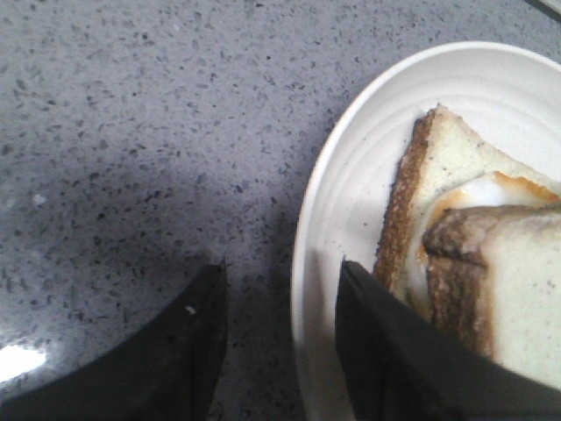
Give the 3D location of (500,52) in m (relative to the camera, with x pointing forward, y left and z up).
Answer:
(0.169, -0.085, 0.054)

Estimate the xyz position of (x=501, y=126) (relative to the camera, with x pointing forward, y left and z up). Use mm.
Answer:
(189, -96, 28)

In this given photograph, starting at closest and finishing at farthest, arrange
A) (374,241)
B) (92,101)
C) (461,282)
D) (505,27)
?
(461,282)
(92,101)
(374,241)
(505,27)

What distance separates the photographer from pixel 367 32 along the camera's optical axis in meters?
0.182

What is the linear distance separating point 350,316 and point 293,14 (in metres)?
0.120

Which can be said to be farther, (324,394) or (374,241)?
(374,241)

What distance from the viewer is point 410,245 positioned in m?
0.143

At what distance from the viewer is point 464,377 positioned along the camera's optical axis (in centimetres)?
6.4

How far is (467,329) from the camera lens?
0.107 metres

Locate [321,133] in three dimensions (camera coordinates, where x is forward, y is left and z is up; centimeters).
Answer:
(16.3, -1.5, 2.2)

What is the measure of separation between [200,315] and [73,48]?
97 millimetres

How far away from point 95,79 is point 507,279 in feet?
0.427

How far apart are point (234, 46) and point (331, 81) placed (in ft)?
0.132

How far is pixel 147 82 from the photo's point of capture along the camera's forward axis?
142 millimetres

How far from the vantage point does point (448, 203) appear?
0.470ft

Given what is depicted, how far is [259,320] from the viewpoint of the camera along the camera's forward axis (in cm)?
13.8

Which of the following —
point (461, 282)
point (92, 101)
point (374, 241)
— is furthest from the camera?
point (374, 241)

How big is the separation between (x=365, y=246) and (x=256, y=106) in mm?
65

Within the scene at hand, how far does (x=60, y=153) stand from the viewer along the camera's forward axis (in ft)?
0.418

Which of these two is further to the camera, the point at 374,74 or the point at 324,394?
the point at 374,74

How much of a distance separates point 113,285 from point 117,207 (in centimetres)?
2.3

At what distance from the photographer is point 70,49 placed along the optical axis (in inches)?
5.31
